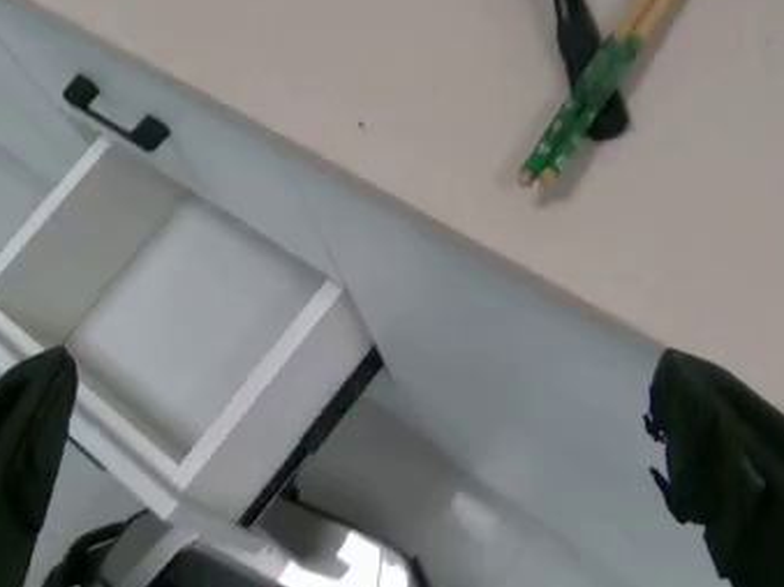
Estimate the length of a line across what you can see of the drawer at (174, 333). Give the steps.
Real size ≈ 34.9 cm
Edge pixels: (35, 210), (296, 442)
Apparent size = √((296 - 35)² + (442 - 210)²) = 349 px
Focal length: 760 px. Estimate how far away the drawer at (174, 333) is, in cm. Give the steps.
Distance from the camera = focal length × real size / apparent size = 760 × 34.9 / 349 = 76.0 cm
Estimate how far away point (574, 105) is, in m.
0.296
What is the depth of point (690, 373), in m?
0.113
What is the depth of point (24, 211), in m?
1.419
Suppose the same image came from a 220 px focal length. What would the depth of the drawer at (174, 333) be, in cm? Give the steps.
Distance from the camera = focal length × real size / apparent size = 220 × 34.9 / 349 = 22.0 cm
